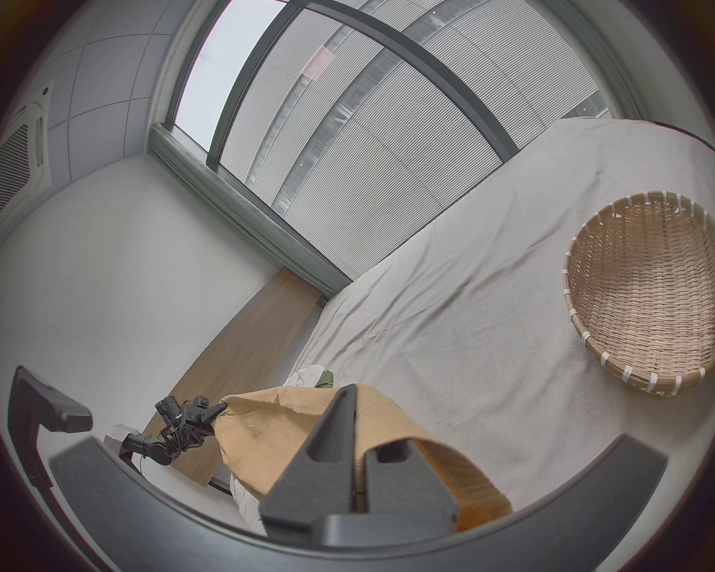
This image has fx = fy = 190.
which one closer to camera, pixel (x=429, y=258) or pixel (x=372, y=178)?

pixel (x=429, y=258)

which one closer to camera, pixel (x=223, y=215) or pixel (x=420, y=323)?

pixel (x=420, y=323)

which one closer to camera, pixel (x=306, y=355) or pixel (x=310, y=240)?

pixel (x=306, y=355)

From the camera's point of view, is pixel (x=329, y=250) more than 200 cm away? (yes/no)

No.

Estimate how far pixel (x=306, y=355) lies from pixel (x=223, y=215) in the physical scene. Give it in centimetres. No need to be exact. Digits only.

129

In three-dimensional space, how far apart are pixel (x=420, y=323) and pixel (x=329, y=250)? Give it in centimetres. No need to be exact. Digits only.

115

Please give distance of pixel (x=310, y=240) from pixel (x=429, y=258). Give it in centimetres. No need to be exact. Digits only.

105

